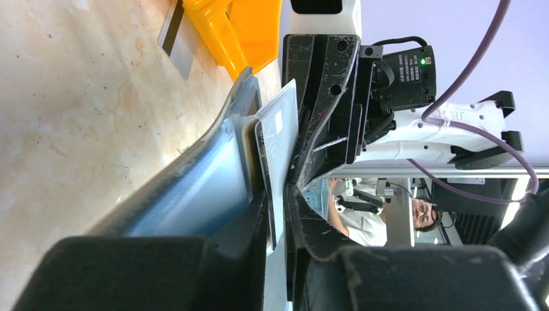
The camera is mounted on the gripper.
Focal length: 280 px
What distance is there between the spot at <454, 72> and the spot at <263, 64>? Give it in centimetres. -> 59.1 centimetres
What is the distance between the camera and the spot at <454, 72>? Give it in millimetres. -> 709 millimetres
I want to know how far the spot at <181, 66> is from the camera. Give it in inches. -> 11.3 inches
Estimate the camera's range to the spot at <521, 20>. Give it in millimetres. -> 626 millimetres
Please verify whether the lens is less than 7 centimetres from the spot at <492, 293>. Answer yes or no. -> yes
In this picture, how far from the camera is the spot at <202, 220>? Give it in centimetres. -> 9.7 centimetres
